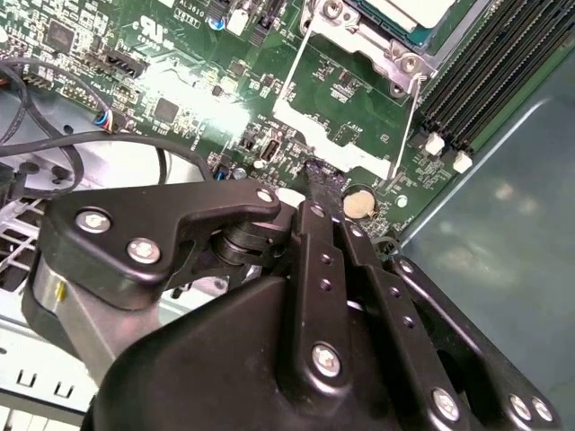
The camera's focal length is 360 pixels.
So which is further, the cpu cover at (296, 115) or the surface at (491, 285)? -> cpu cover at (296, 115)
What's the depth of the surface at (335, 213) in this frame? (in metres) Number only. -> 0.135
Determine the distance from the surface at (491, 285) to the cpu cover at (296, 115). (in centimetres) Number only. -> 12.6
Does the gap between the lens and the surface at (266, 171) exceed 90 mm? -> Yep
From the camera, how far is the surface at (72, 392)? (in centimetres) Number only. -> 18.8
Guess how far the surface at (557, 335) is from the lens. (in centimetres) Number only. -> 12.7
